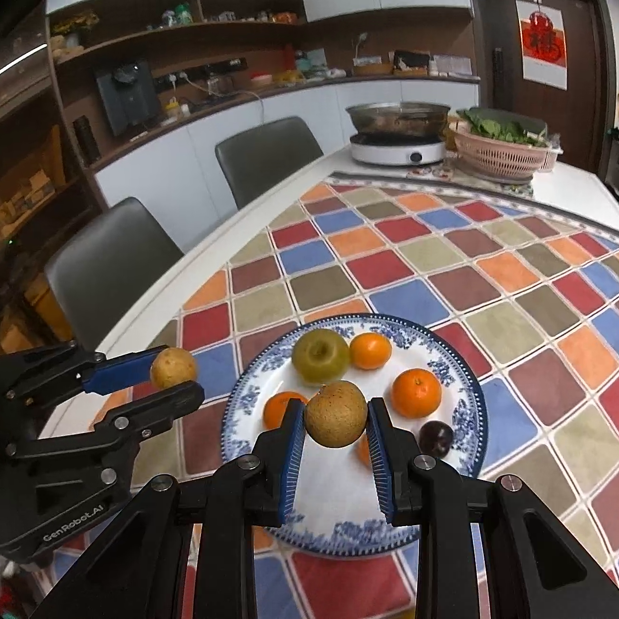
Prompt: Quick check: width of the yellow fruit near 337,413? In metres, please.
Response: 0.024 m.

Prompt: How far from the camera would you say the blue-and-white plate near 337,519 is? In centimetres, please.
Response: 17.3 cm.

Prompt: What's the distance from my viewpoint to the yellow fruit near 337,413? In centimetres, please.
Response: 10.8 cm.

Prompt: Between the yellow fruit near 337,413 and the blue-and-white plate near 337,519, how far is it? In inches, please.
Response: 4.7 in.

